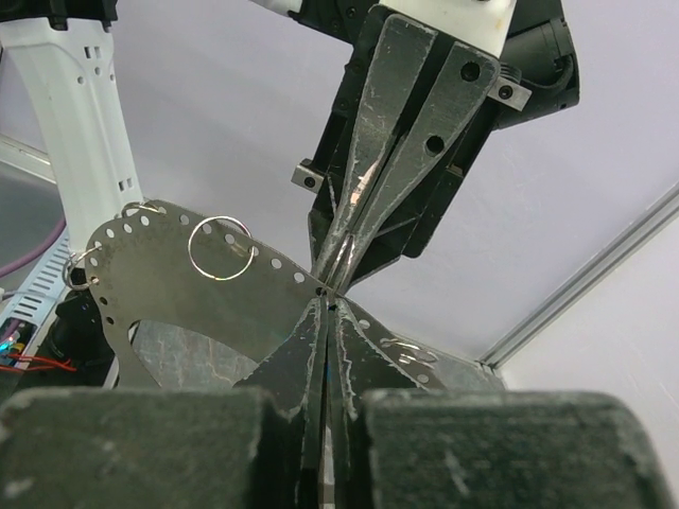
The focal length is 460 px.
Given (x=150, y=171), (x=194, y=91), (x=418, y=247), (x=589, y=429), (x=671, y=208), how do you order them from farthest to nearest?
1. (x=671, y=208)
2. (x=150, y=171)
3. (x=194, y=91)
4. (x=418, y=247)
5. (x=589, y=429)

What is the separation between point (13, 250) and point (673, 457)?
3.026 feet

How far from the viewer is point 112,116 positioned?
370 millimetres

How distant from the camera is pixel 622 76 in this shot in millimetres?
668

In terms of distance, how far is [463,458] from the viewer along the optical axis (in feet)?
0.10

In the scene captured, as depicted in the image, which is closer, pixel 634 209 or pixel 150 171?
pixel 150 171

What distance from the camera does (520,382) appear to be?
94.4 centimetres

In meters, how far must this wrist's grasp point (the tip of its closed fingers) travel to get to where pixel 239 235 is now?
0.04

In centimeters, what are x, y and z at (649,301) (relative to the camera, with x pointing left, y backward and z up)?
(-52.7, -78.0, -8.0)

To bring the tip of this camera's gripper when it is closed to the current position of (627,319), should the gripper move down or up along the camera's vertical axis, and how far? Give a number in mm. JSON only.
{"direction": "down", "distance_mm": 97}

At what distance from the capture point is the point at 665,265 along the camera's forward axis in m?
0.78

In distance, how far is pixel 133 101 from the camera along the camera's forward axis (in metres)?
0.64

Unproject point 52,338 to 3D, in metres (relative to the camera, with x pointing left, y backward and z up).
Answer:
(0.286, -0.450, -0.084)

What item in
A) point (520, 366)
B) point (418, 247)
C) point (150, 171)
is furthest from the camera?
point (520, 366)

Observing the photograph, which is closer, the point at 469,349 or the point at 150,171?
the point at 150,171

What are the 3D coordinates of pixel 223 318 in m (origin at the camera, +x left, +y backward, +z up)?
(0.044, -0.174, -0.024)

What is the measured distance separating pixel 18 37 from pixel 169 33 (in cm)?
30.6

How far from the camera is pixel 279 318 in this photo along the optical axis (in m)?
0.17

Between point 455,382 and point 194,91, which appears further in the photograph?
point 455,382

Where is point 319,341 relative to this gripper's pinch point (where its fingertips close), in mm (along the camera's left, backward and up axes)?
(1, 44, -3)

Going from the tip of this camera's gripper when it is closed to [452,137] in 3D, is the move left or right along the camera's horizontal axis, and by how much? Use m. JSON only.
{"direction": "right", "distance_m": 0.050}

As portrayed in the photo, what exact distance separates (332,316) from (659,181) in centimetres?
86.1

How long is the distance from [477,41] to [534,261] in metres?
0.75

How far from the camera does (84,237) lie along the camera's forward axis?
38.4cm

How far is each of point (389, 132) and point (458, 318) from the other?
0.81 metres

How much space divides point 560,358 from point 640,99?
0.48 m

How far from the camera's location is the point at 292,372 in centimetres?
8.6
